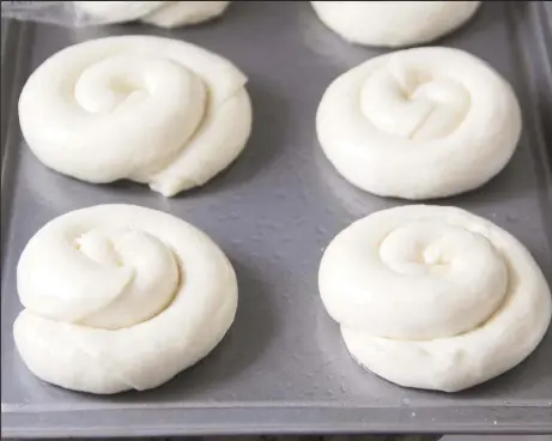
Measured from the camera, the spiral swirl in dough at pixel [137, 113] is 0.596 metres away.
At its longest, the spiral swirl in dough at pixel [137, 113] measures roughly 0.100 metres.
